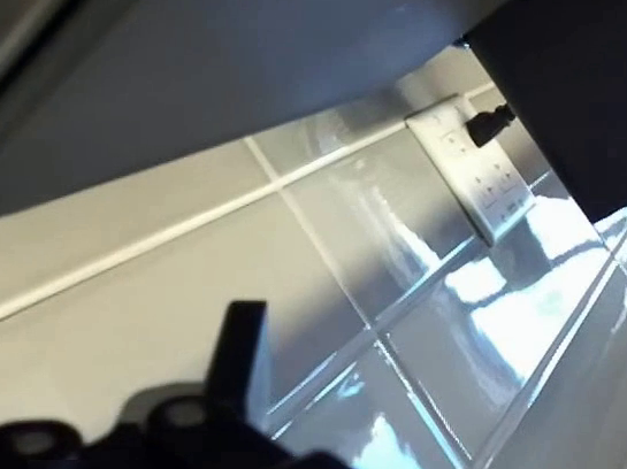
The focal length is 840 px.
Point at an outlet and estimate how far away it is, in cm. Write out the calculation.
Location: (492, 192)
Edge pixels: (434, 106), (514, 224)
Apparent span = sqrt((514 - 434)**2 + (224 - 106)**2) = 143 px
Actual span ~ 12.4 cm
Distance = focal length * actual span / apparent span = 840 * 12.4 / 143 = 72.8 cm
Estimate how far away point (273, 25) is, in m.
0.169
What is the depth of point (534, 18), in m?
0.461
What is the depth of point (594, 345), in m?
0.719
